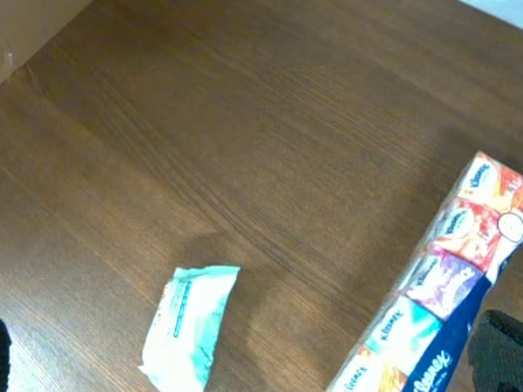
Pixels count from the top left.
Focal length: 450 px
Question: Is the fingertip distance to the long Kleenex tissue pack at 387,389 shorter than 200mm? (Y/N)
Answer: N

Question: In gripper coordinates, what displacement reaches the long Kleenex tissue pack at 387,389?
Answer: 103mm to the right; 227mm down; 169mm forward

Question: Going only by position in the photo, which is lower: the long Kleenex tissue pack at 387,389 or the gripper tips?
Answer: the long Kleenex tissue pack at 387,389

